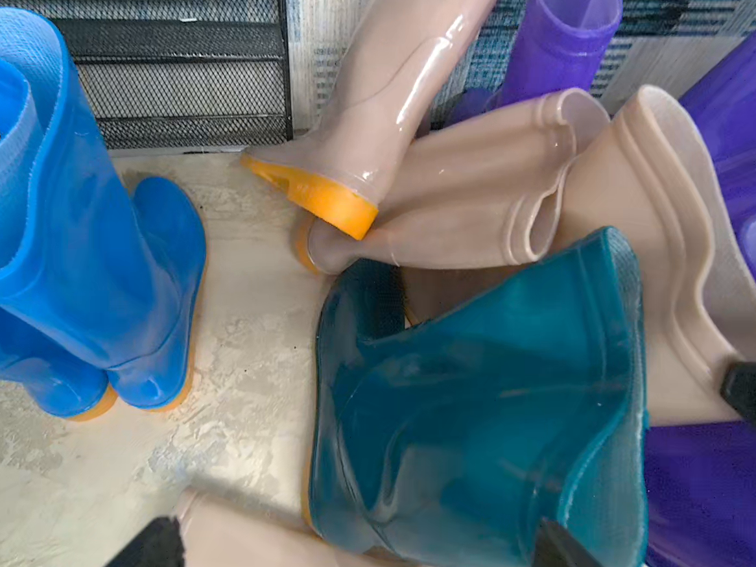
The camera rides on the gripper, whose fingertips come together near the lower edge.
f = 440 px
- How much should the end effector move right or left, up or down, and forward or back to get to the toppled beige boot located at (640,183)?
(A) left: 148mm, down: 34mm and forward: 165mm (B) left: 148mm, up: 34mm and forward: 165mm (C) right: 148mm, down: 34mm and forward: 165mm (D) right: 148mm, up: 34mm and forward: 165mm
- D
